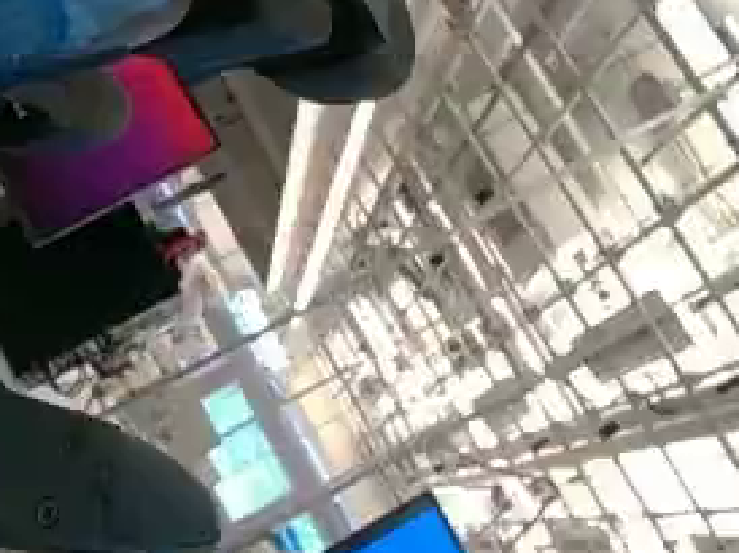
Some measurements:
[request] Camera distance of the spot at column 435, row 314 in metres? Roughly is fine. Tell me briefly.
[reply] Depth: 6.1 m.
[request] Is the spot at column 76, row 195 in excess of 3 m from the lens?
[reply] no
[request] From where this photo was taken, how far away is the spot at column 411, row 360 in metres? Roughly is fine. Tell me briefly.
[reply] Roughly 6.0 m from the viewpoint.
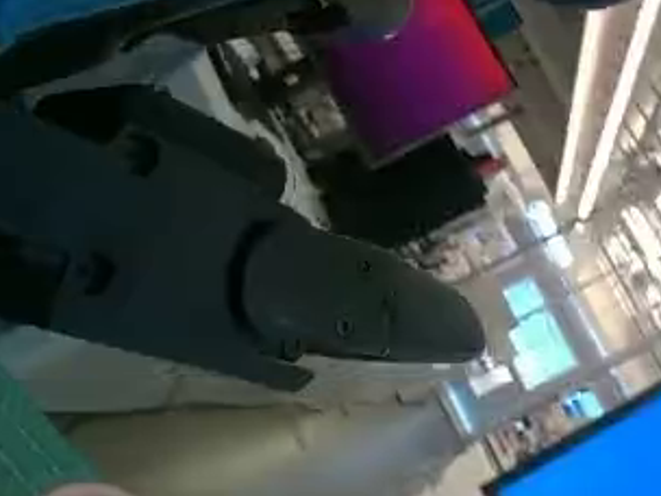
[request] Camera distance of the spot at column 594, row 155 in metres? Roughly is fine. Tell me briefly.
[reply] Depth: 5.7 m.
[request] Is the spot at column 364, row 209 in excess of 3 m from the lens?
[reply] no
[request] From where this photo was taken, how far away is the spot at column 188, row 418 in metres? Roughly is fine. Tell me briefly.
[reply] Roughly 2.3 m from the viewpoint.
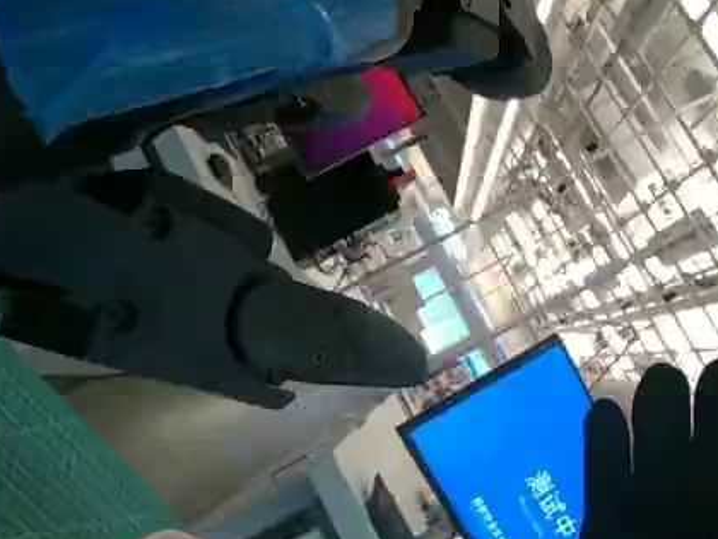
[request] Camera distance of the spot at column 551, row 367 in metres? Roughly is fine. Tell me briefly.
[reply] Depth: 1.2 m.
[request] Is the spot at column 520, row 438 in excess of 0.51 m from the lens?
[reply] yes
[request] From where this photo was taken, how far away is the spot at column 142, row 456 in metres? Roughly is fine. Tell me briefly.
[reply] Roughly 2.0 m from the viewpoint.
